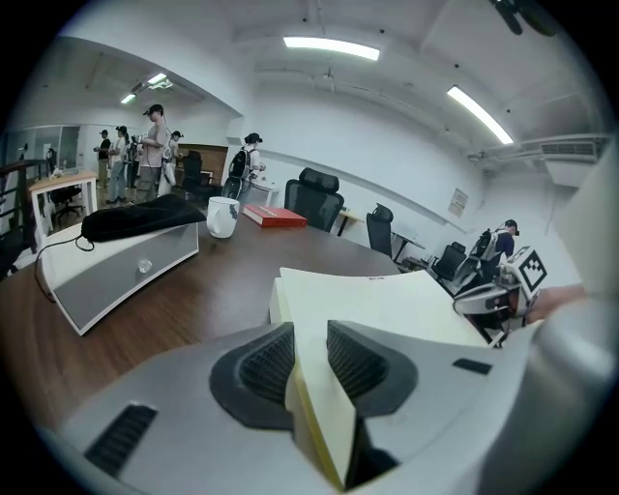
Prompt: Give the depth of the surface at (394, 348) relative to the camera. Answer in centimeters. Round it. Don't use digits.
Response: Five centimetres.

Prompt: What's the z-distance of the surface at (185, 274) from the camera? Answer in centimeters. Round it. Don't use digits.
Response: Twenty centimetres.

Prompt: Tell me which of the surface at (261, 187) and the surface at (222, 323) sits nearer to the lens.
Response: The surface at (222, 323).

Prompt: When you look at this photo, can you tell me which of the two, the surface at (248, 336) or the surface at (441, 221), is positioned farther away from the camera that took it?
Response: The surface at (441, 221).

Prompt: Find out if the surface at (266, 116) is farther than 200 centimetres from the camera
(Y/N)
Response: Y.

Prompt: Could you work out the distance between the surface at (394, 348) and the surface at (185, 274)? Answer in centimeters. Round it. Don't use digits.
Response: Twenty-nine centimetres.

